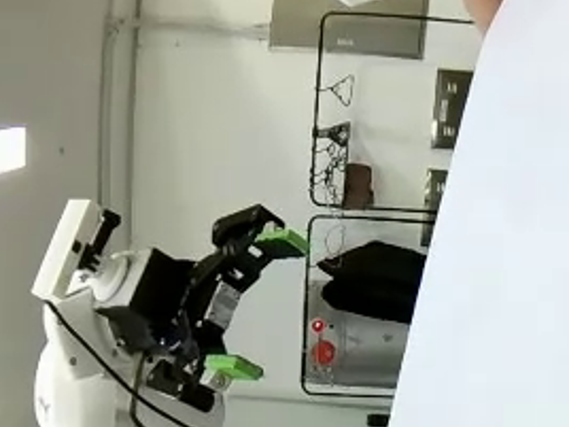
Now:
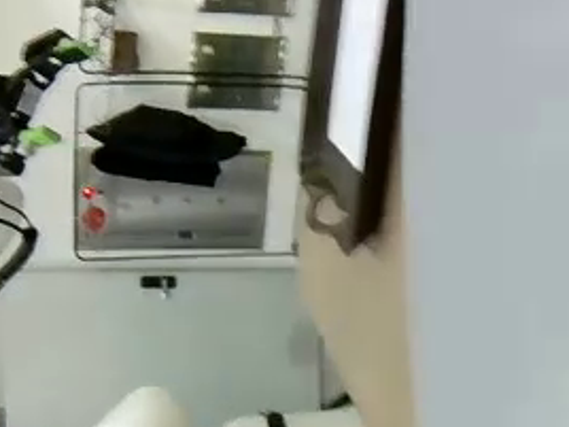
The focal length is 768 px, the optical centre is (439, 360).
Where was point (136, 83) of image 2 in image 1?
[371, 219]
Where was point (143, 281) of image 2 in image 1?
[369, 419]
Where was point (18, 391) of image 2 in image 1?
out of view
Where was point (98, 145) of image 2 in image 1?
[329, 279]
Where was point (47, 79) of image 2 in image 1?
[247, 276]
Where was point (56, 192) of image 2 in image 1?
[284, 323]
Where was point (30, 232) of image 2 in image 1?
out of view
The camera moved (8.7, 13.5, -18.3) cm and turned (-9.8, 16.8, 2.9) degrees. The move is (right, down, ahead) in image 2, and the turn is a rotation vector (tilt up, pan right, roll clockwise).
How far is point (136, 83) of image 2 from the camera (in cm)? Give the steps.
In image 1: (371, 219)
Lens distortion: too large to triangulate
Depth by eye ≈ 409.8 cm
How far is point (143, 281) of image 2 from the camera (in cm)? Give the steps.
In image 1: (369, 419)
Lens distortion: too large to triangulate
Depth by eye ≈ 477.6 cm
